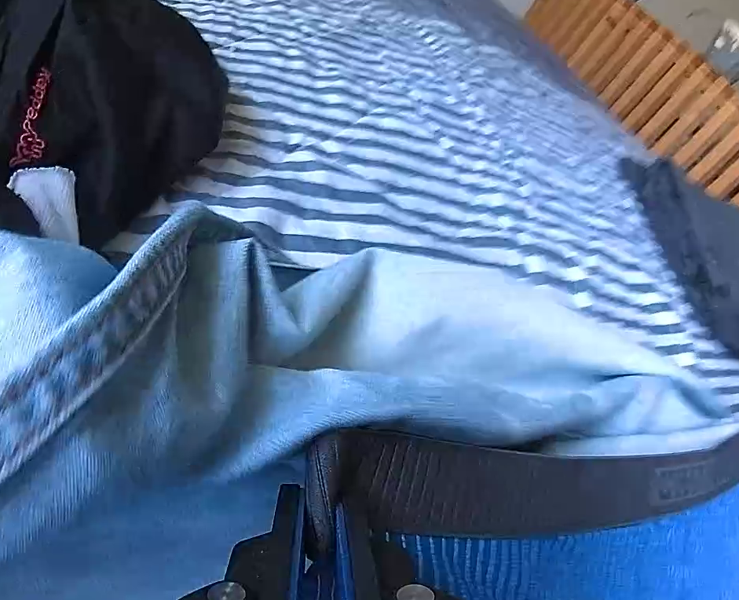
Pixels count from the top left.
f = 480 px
In this image, the depth of the dark grey waistband at pixel column 510, row 479 is roughly 156 mm.
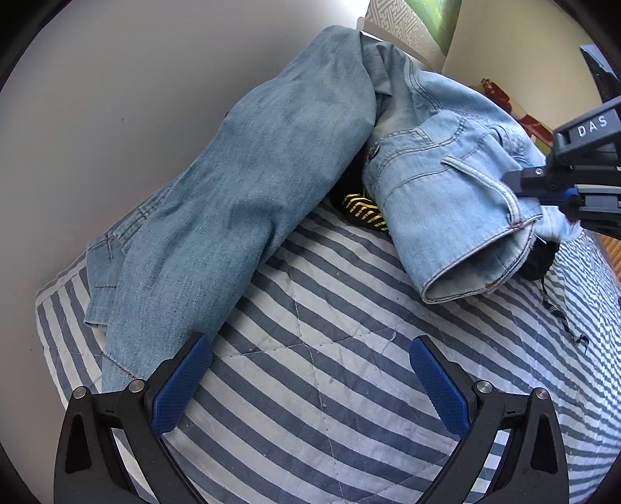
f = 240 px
In this image, the depth of the spot at pixel column 197, row 194 is roughly 153 mm.
